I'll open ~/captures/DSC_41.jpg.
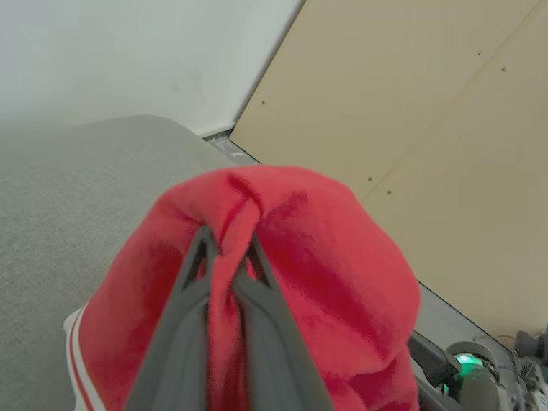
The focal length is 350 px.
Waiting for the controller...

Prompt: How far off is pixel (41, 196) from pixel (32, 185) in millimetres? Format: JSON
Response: {"answer_mm": 18}

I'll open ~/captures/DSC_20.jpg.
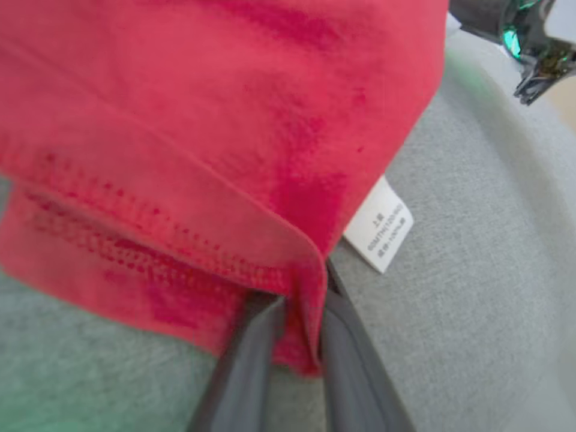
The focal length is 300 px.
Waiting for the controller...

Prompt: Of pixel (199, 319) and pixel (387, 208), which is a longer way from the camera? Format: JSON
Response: {"answer": "pixel (387, 208)"}

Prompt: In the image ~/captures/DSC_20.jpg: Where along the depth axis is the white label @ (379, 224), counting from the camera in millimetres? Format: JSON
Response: {"answer_mm": 105}

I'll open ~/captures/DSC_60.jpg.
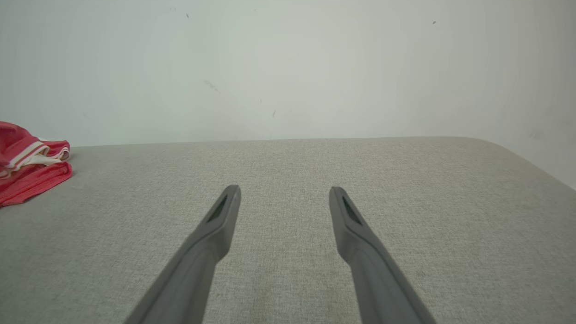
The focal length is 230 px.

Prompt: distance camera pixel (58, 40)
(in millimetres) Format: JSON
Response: {"answer_mm": 550}

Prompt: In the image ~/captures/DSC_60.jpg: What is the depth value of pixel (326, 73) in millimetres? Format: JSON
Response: {"answer_mm": 550}

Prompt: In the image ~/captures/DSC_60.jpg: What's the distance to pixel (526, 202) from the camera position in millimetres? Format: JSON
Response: {"answer_mm": 247}

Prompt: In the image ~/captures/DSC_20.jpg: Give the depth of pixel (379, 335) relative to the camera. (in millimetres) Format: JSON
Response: {"answer_mm": 98}

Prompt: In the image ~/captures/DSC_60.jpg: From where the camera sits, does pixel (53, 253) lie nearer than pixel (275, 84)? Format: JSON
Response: {"answer": true}

